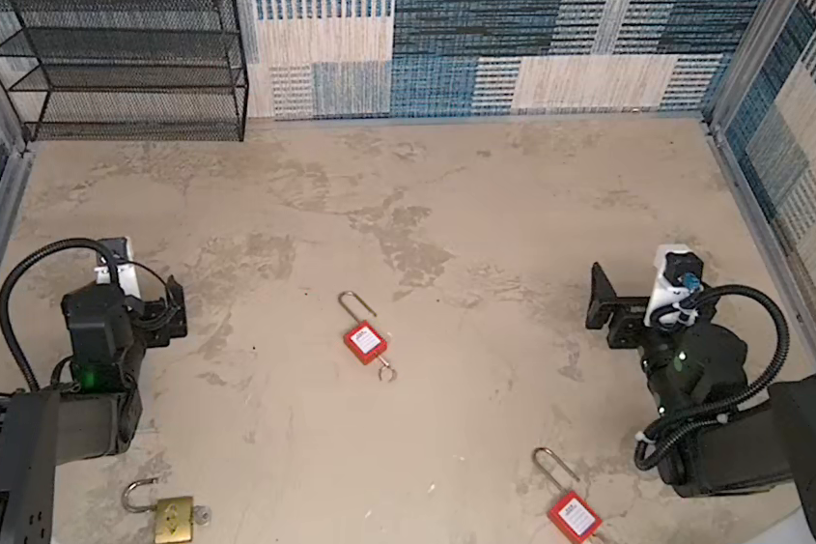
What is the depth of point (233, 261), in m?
1.057
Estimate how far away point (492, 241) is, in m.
1.085
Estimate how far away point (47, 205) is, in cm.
113.5
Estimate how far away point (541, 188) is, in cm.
114.8
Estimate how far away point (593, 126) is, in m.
1.246
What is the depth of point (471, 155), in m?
1.203
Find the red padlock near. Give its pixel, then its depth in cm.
(572, 517), 81.5 cm
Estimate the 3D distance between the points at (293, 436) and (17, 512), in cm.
47.5
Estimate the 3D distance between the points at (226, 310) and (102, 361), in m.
0.291
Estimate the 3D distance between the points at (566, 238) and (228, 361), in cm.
52.4
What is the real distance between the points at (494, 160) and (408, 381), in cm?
42.0
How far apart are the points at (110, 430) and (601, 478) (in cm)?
56.2
